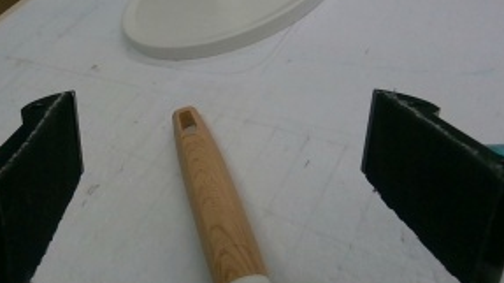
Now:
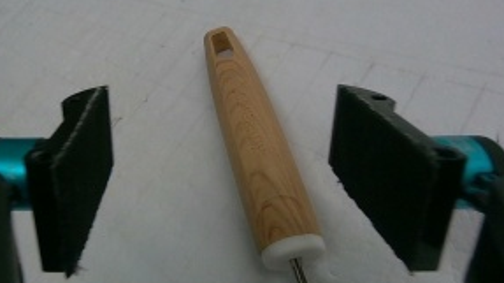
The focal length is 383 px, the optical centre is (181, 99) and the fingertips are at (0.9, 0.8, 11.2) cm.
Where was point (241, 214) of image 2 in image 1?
[203, 263]
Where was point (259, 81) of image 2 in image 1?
[218, 152]
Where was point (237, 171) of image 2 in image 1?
[200, 226]
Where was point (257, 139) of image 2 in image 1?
[216, 199]
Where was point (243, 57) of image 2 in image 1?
[205, 131]
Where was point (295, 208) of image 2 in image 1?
[247, 254]
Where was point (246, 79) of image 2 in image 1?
[207, 150]
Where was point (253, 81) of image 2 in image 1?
[213, 151]
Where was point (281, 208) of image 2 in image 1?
[235, 254]
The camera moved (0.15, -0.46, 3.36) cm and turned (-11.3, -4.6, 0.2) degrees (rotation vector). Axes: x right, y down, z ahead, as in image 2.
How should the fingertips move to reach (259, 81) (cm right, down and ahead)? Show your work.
Same point in image 1: (218, 152)
Lens distortion: small
With the camera's turn undone = (218, 152) rotated by (11.3, 4.6, -0.2) degrees = (249, 76)
Parallax in x = 249 - 259 = -10 px
Pixels from centre = 249 - 181 = 68 px
Depth = (focal length * move right - pixels from centre * move ahead) / parallax = (383 * 0.15 - 68 * 3.36) / (-10) = (57.45 - 228.48) / (-10) = -171.03 / (-10) = 17.1 cm
Right of the camera = (x - centre x) * depth / focal length = (259 - 181) * 17.1 / 383 = 3.5 cm
Down from the camera = (y - centre y) * depth / focal length = (81 - 99) * 17.1 / 383 = -0.8 cm
From the fingertips = (right, down, depth) - fingertips = (3.5, -0.8, 17.1) - (0.9, 0.8, 11.2) = (2.6, -1.6, 5.9) cm
Between the fingers? no
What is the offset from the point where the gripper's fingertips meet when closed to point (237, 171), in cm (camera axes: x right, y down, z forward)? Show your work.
Same point in image 1: (200, 226)
Lens distortion: small
With the camera's turn undone = (200, 226) rotated by (11.3, 4.6, -0.2) degrees = (230, 147)
Parallax in y = 147 - 171 = -24 px
Pixels from centre = 147 - 99 = 48 px
Depth = (focal length * move down - pixels from centre * move ahead) / parallax = (383 * (-0.46) - 48 * 3.36) / (-24) = (-176.18 - 161.28) / (-24) = -337.46 / (-24) = 14.1 cm
Right of the camera = (x - centre x) * depth / focal length = (237 - 181) * 14.1 / 383 = 2.1 cm
Down from the camera = (y - centre y) * depth / focal length = (171 - 99) * 14.1 / 383 = 2.7 cm
From the fingertips = (right, down, depth) - fingertips = (2.1, 2.7, 14.1) - (0.9, 0.8, 11.2) = (1.2, 1.9, 2.9) cm
Between the fingers? no
